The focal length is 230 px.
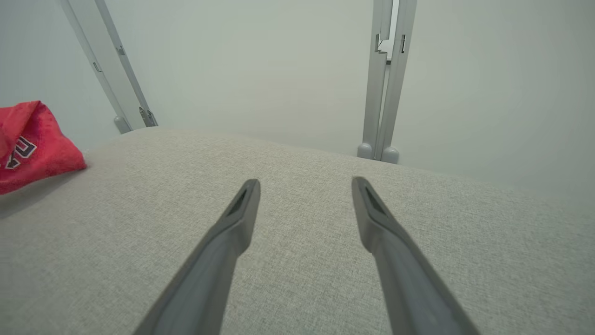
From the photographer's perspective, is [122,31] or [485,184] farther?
[122,31]

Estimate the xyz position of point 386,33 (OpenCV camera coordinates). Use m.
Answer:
(0.183, -0.277, 0.473)

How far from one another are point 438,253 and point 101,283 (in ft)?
0.98

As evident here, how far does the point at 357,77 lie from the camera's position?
0.55 metres

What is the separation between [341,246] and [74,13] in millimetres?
1166

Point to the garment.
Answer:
(32, 142)

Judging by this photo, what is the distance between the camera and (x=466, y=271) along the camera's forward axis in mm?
182

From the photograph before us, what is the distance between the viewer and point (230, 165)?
1.119ft

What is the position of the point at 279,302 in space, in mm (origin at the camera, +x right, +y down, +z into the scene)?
(-14, 103, 173)

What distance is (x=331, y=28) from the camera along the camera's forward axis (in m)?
0.52

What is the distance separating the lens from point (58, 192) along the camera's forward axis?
1.065 feet

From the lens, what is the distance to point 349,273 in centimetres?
18.8

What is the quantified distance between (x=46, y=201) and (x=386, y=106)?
0.65 m

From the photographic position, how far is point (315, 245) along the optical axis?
212 millimetres

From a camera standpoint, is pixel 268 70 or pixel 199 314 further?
pixel 268 70

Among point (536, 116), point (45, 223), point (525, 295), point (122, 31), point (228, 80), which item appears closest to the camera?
point (525, 295)

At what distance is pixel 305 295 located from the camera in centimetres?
17.5

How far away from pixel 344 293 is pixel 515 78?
0.51 meters
